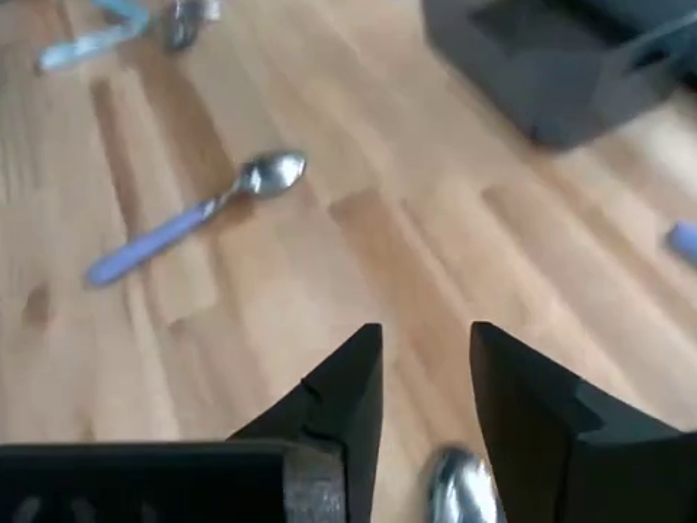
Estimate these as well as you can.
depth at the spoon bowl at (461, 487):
22.6 centimetres
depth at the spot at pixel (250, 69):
42.0 centimetres
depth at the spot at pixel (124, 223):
35.1 centimetres
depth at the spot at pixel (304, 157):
35.6 centimetres
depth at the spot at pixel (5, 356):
30.9 centimetres
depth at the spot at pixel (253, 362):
27.9 centimetres
